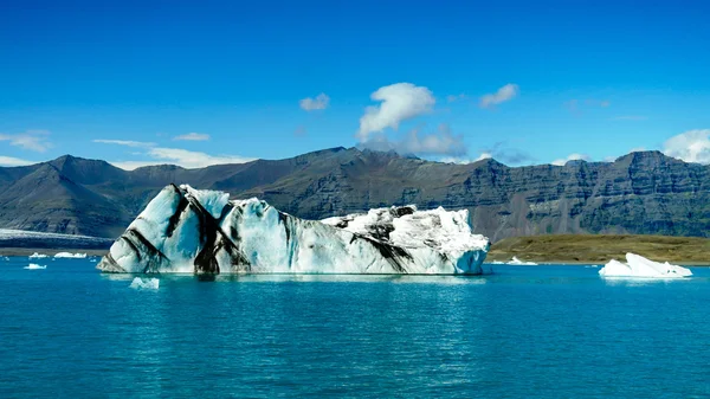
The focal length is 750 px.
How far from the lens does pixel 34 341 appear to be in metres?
33.4

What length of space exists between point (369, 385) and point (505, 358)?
838 centimetres

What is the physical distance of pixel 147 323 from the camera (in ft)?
131

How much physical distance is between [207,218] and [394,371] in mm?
52487

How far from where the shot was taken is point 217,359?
29.7 metres

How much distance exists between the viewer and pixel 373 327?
40250mm

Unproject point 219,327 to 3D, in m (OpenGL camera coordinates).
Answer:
(-7.06, -6.66, -39.09)

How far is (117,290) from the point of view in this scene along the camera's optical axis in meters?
62.2

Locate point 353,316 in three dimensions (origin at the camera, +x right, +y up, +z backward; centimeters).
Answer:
(-11, -700, -4481)

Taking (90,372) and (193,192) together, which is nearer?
(90,372)

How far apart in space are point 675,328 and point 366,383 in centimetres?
2463

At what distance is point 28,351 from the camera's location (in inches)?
1216

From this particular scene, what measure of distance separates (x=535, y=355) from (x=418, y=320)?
40.7ft

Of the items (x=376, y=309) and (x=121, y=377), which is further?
(x=376, y=309)

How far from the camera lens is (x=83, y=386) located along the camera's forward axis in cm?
2452

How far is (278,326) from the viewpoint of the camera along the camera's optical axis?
40281mm

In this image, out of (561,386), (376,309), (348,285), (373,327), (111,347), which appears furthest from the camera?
(348,285)

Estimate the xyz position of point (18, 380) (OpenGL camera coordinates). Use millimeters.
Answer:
(-11276, -6064, -25125)

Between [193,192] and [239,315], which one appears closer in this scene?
[239,315]

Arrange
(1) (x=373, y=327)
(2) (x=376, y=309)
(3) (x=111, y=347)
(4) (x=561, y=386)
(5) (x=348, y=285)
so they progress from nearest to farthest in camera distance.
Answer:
(4) (x=561, y=386), (3) (x=111, y=347), (1) (x=373, y=327), (2) (x=376, y=309), (5) (x=348, y=285)

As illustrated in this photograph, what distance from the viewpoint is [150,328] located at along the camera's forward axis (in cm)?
3800

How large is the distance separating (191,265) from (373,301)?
1134 inches

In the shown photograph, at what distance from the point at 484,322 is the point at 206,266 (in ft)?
136
